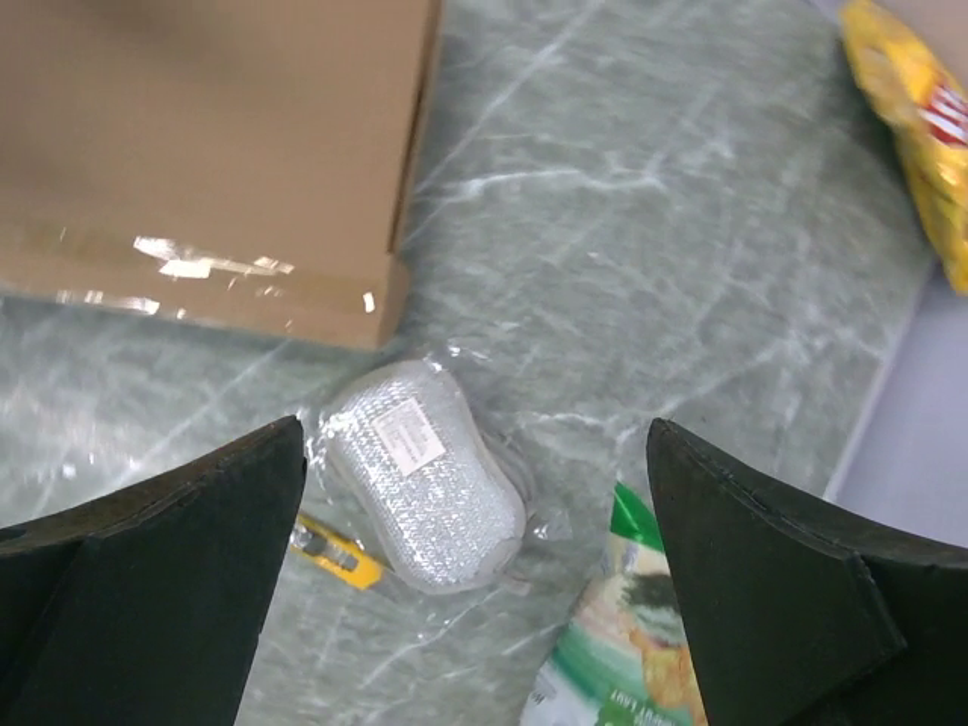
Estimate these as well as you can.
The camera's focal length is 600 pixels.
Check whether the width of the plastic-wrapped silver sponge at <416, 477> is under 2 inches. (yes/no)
no
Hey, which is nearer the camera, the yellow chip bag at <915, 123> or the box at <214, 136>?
the box
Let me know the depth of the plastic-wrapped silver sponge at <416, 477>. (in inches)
14.4 inches
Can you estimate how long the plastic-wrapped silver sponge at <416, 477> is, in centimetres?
15.2 centimetres
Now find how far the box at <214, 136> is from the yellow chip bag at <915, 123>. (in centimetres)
44.8 centimetres
